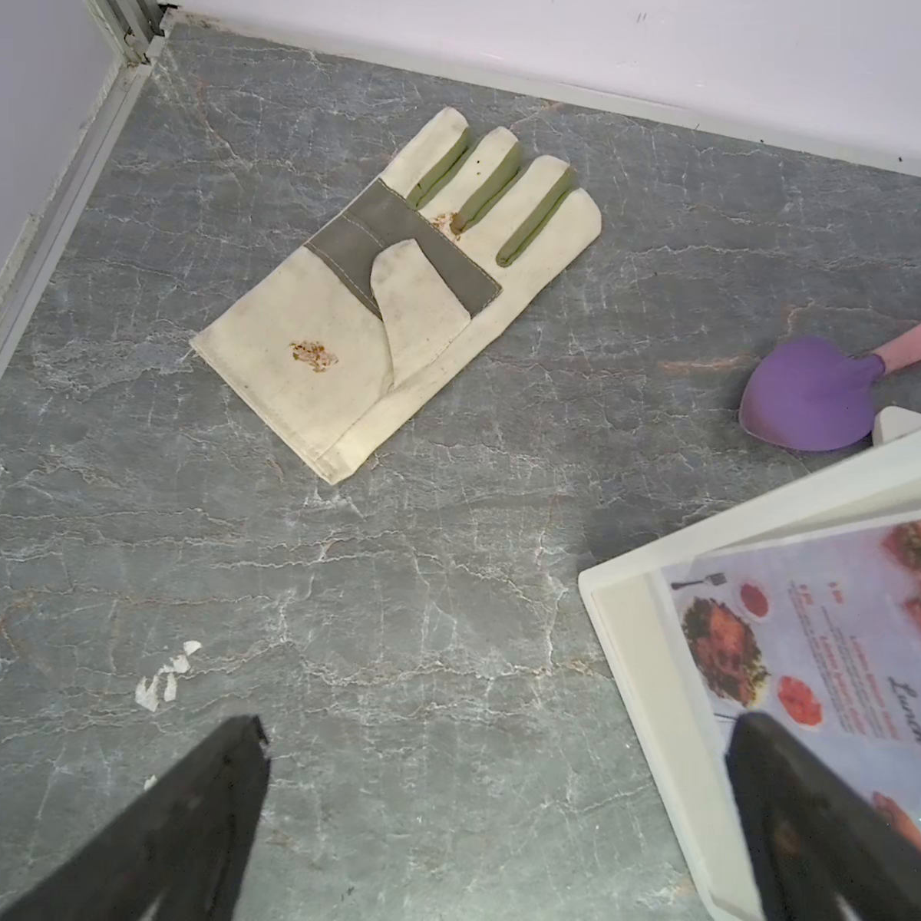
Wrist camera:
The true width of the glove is one hundred thirty-two millimetres.
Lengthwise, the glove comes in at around two hundred forty-eight millimetres.
